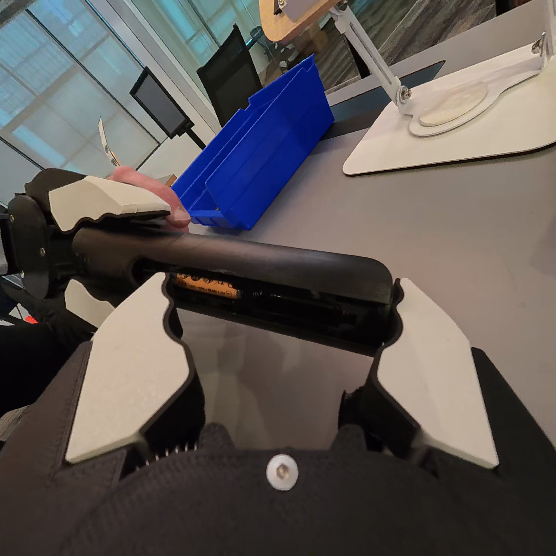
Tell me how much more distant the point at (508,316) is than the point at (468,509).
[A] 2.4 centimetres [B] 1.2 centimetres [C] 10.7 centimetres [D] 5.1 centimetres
C
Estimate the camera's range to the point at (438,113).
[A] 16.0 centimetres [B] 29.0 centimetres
B
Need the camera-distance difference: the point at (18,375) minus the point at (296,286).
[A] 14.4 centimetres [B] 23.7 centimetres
B
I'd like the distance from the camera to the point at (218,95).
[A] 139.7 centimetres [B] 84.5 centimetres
A
